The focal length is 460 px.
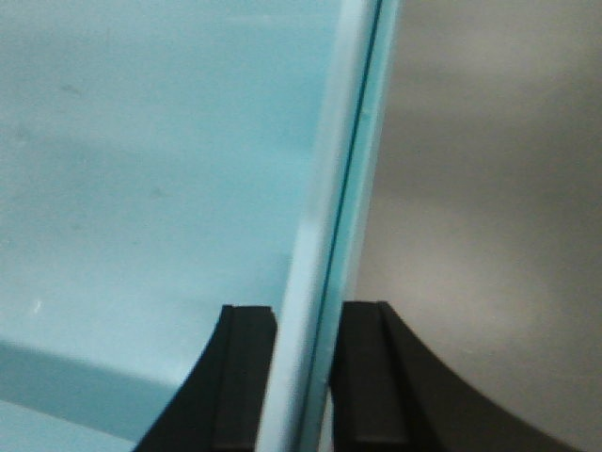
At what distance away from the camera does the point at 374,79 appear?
12.1 cm

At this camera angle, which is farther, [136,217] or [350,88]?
[136,217]

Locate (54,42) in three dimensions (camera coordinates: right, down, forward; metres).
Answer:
(-0.116, -0.080, 0.221)

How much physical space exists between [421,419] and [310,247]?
4.5 centimetres

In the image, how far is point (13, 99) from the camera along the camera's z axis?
0.739 feet

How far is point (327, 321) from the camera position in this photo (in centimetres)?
10.3

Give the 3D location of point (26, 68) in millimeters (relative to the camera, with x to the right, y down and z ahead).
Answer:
(-131, -69, 224)

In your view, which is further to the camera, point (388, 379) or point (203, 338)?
point (203, 338)

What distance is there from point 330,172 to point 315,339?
0.038 metres

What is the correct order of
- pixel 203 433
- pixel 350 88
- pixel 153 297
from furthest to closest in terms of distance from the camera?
pixel 153 297 > pixel 350 88 > pixel 203 433

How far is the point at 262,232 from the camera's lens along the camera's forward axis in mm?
208

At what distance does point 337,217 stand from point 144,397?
0.485 ft

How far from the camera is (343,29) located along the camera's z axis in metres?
0.116

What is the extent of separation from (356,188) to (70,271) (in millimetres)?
157

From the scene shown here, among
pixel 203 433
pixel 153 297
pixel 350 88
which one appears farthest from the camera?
pixel 153 297

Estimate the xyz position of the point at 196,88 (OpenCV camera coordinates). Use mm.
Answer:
(-47, -56, 212)

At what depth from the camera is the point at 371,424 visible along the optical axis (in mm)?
78

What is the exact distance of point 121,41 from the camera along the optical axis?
8.38 inches

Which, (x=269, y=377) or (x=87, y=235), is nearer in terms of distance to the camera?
(x=269, y=377)

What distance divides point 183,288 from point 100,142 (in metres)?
0.078

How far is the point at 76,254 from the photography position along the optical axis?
8.46 inches

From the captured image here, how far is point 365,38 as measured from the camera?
11.9 centimetres
